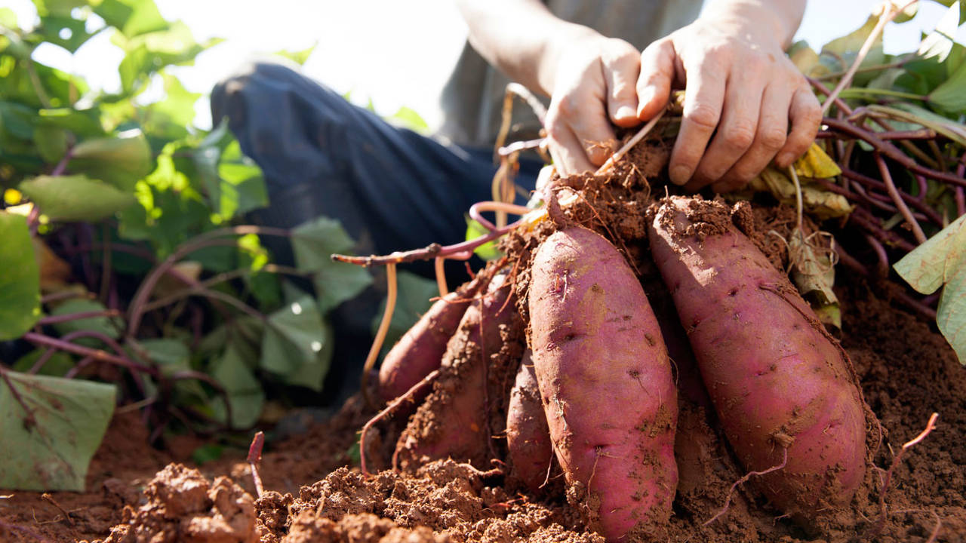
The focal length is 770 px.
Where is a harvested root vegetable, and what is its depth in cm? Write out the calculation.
Position in the image: (762, 360)
Opposite edges: (675, 197), (841, 504)
Size in pixels = sqrt((841 - 675)^2 + (504 - 197)^2) = 349 px
Actual size: about 17.5 cm
Depth = focal length * actual size / size in pixels = 770 * 17.5 / 349 = 38.6 cm
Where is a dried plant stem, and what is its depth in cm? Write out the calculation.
Position in the image: (380, 330)
Opposite edges: (366, 402), (395, 265)
Size in pixels = sqrt((395 - 366)^2 + (402 - 265)^2) = 140 px
Actual size: about 9.2 cm
Depth = focal length * actual size / size in pixels = 770 * 9.2 / 140 = 50.6 cm
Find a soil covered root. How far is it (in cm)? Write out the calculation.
Position in the image: (469, 385)
Opposite edges: (441, 458), (508, 271)
Size in pixels = sqrt((508 - 441)^2 + (458 - 271)^2) = 199 px
Actual size: about 11.6 cm
Depth = focal length * actual size / size in pixels = 770 * 11.6 / 199 = 44.9 cm
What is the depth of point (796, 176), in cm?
44.9
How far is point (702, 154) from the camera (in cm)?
43.5
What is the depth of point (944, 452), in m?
0.399
